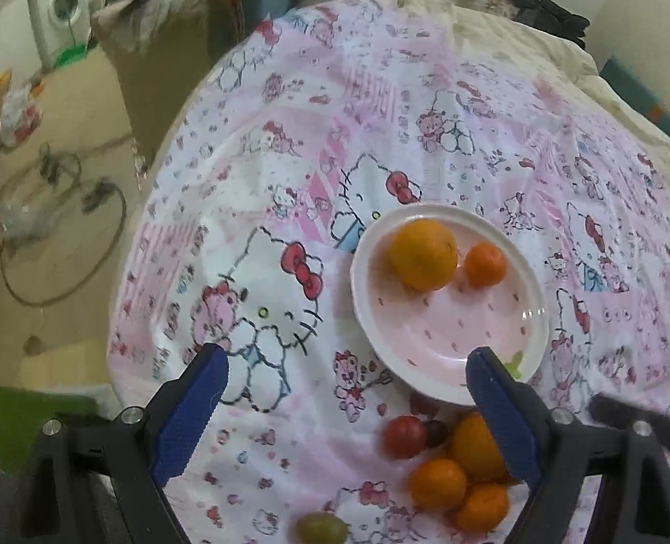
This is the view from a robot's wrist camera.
Need depth of the Hello Kitty sheet at (292, 187) from the camera.
(a) 15.6 centimetres (b) 28.6 centimetres (c) 8.5 centimetres
b

I'm trying to figure out if the point at (380, 279) or the green grape at (321, 531) is closer to the camera. Which?
(a) the point at (380, 279) (b) the green grape at (321, 531)
b

Is the point at (153, 81) or the small tangerine at (485, 266) the nearer one?
(a) the point at (153, 81) (b) the small tangerine at (485, 266)
b

In this picture, how far from the camera is the pink plate at (448, 323)?
(a) 45.3 centimetres (b) 123.0 centimetres (c) 74.6 centimetres (d) 27.5 centimetres
d

Which one is more distant from the lens: the point at (180, 477) or the point at (77, 247)?
(a) the point at (180, 477) (b) the point at (77, 247)
b

Is it the point at (342, 54) or the point at (151, 106) that's closer to the camera?
(a) the point at (151, 106) (b) the point at (342, 54)
b

